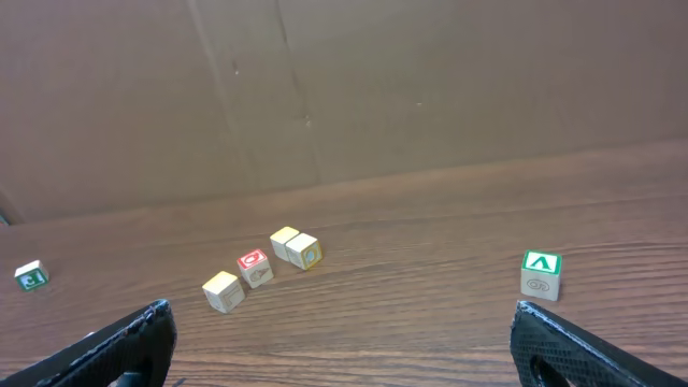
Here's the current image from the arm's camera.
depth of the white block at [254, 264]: 0.41 meters
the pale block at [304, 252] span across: 0.04 meters
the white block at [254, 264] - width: 0.03 meters
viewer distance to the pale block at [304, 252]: 0.42 meters
